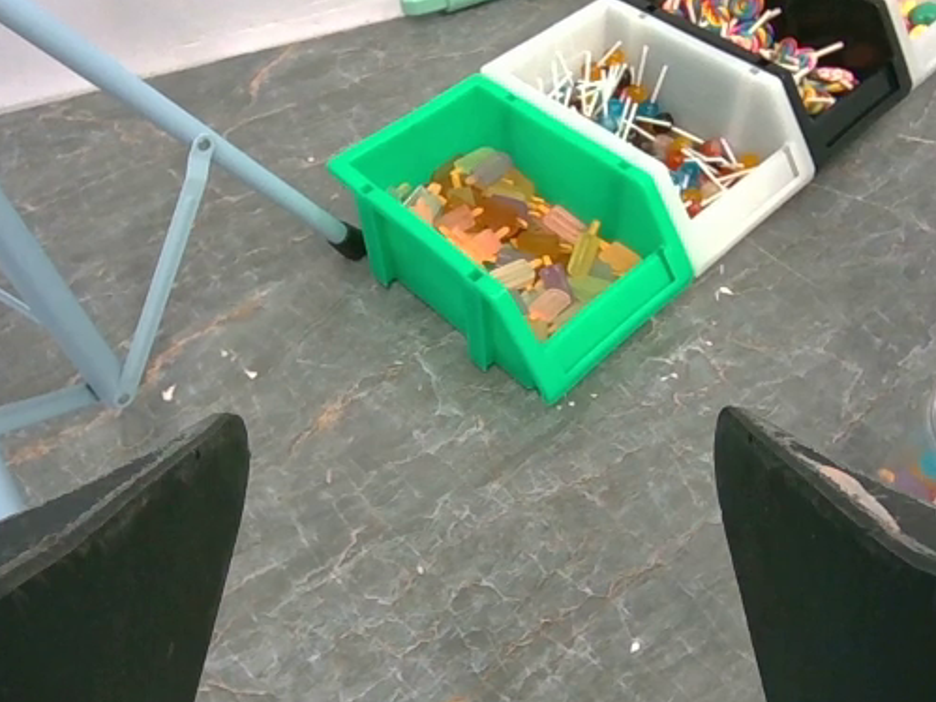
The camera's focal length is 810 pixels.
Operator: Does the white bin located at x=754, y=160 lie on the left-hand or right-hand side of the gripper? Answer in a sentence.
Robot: Horizontally, the white bin located at x=754, y=160 is offset from the gripper to the right.
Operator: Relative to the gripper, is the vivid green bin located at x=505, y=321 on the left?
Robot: No
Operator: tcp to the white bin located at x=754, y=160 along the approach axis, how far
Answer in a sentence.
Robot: In the pointing direction, the distance still to close between the jaws and the white bin located at x=754, y=160 is 333 mm.
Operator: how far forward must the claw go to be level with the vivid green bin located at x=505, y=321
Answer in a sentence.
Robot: Moving straight along its axis, the tool tip reaches the level of the vivid green bin located at x=505, y=321 after 176 mm.
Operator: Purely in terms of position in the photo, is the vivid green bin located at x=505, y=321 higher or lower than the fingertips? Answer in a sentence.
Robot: In the photo, the vivid green bin located at x=505, y=321 appears higher than the fingertips.
